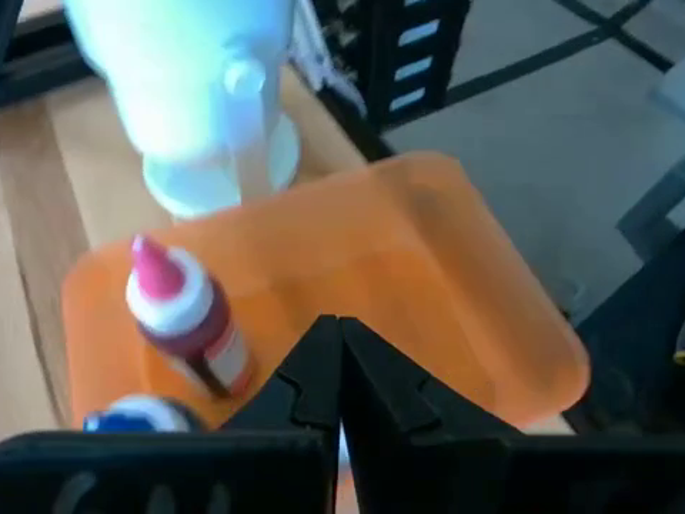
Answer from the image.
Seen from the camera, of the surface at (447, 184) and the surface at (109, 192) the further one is the surface at (109, 192).
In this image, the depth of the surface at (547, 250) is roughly 44.9 in.
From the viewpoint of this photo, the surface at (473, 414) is 2.6 in away.
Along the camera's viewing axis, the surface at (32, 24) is 13.2 in out.
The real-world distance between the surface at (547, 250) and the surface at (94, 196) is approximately 42.1 in.
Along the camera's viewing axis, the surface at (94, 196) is 11.3 in out.
